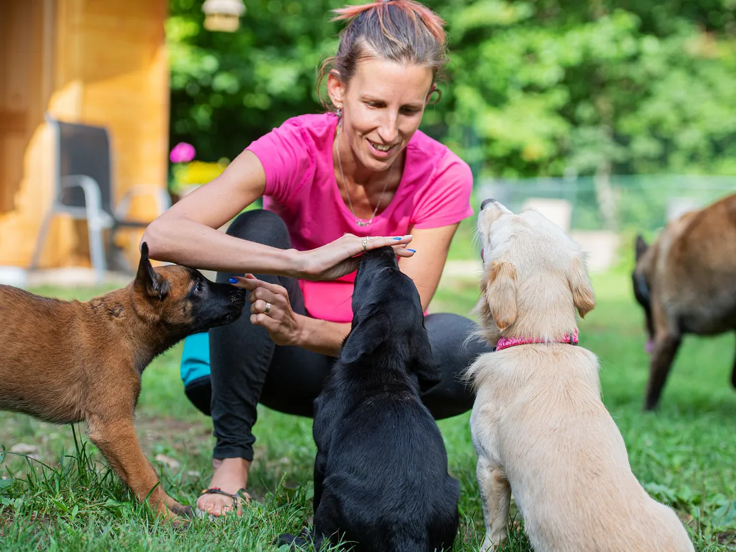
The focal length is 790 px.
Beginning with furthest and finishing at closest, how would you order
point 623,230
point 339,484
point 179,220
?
point 623,230 > point 179,220 > point 339,484

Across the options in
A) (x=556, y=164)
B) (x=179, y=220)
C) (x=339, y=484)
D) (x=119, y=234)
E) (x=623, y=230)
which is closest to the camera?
(x=339, y=484)

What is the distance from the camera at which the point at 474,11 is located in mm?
18344

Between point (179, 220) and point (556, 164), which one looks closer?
point (179, 220)

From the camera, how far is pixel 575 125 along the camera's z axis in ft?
82.5

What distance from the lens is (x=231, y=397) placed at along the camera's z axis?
317 cm

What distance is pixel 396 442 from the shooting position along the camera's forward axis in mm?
2439

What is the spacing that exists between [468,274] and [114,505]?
11925mm

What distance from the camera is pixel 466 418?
16.0 ft

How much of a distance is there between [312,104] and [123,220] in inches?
361

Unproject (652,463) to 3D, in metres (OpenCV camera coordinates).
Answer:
(1.40, 0.92, 3.85)

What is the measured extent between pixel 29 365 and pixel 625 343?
25.2ft

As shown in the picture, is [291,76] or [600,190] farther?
[600,190]

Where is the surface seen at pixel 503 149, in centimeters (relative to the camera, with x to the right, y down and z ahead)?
(380, -355, 2205)

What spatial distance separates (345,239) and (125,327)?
997 mm

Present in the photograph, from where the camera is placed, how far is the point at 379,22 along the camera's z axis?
309 cm

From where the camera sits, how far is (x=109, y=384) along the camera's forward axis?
2.95 meters

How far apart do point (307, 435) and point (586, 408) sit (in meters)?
2.11

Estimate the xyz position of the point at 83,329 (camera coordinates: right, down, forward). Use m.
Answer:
(-1.10, 0.21, 3.05)

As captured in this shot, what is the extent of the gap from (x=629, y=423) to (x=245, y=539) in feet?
10.2

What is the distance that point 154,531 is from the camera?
8.17ft

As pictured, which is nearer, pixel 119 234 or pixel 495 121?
pixel 119 234

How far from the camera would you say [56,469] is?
2934mm
